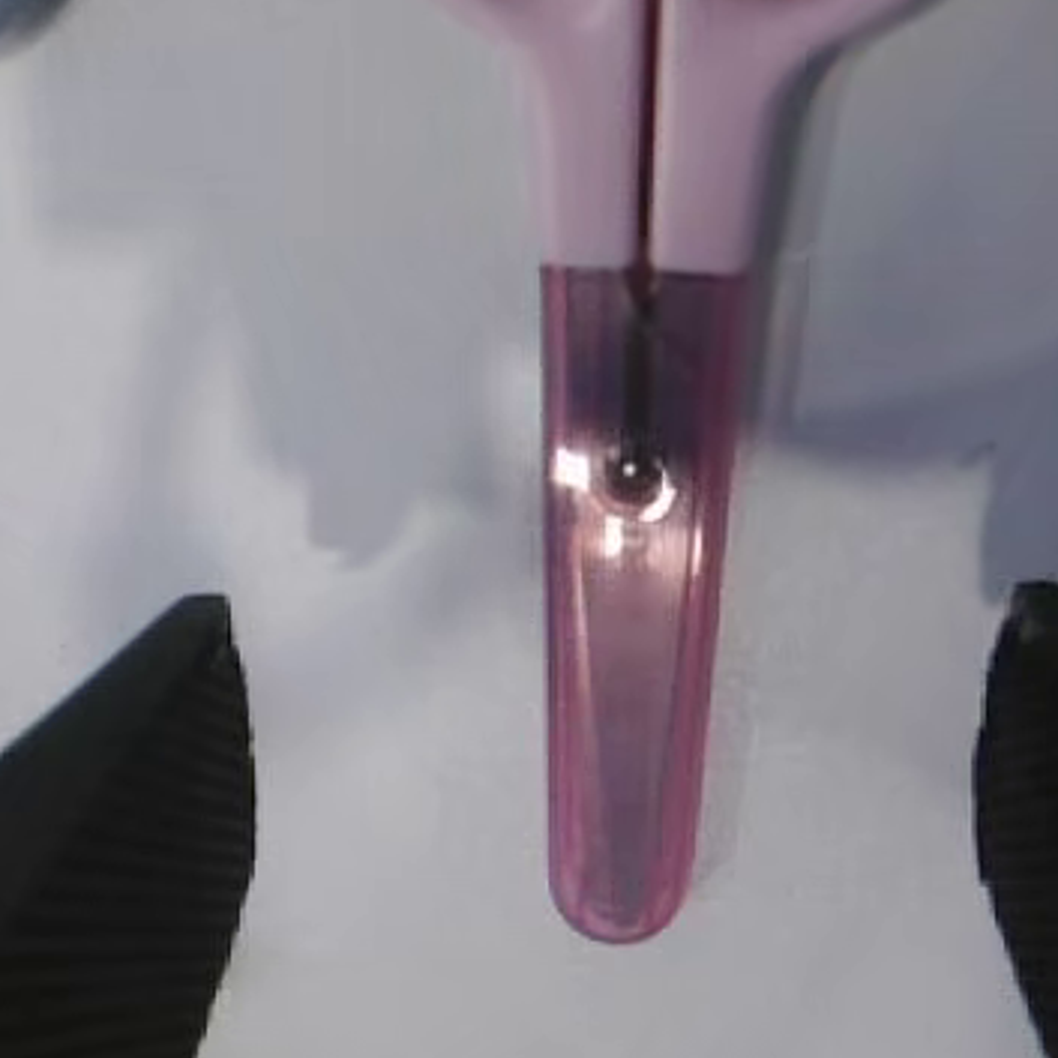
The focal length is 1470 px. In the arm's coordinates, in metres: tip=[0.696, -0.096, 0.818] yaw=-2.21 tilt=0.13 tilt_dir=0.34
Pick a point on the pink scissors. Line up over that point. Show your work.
Pink scissors: pixel (645, 307)
Going straight down, the gripper lands at: (620, 535)
Error right in the image: about 0.002 m
Error up in the image: about 0.023 m
Image right, in the arm's axes = (cos(yaw), sin(yaw)) = (cos(-2.21), sin(-2.21)) = (-0.597, -0.803)
Image up, in the arm's axes = (-sin(yaw), cos(yaw)) = (0.803, -0.597)
Move = error right * image right + error up * image up = 0.002 * (-0.597, -0.803) + 0.023 * (0.803, -0.597) = (0.017, -0.015) m
Target = tip + move = (0.696, -0.096) + (0.017, -0.015) = (0.713, -0.111) m
Distance to move = sqrt(0.017^2 + (-0.015)^2) = 0.023 m
Lined up already (within 0.02 m)? 0.023 >= 0.02, so no
